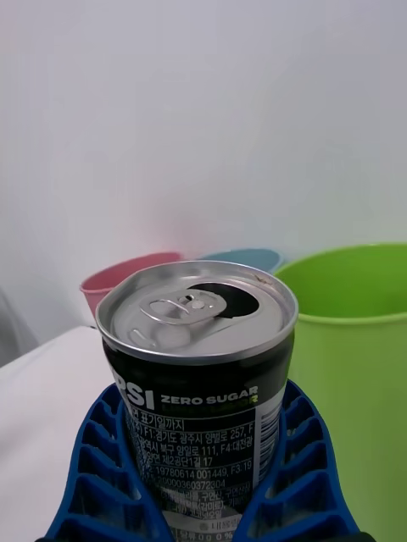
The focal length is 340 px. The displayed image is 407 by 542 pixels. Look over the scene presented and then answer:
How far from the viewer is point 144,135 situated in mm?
506

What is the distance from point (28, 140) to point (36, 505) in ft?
2.241

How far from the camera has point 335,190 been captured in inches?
13.94

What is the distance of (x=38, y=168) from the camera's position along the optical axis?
2.449 ft

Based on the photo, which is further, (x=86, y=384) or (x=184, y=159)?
(x=86, y=384)

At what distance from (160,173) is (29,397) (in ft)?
1.728

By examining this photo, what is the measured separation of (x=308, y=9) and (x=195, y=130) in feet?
0.594

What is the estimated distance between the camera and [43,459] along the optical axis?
19.25 inches

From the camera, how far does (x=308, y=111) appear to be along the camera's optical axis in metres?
0.341

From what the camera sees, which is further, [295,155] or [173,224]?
[173,224]

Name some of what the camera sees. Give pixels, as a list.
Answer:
- can [199, 372]

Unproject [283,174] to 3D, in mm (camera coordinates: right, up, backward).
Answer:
(97, 115, -385)

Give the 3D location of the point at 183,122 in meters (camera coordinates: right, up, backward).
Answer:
(-0.022, 0.205, -0.450)

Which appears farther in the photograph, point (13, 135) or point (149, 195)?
point (13, 135)

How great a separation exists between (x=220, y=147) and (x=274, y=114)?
8.4 cm

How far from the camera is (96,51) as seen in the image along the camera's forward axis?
502mm

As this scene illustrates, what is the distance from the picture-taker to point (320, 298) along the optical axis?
1.155 ft

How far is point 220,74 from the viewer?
38.9cm
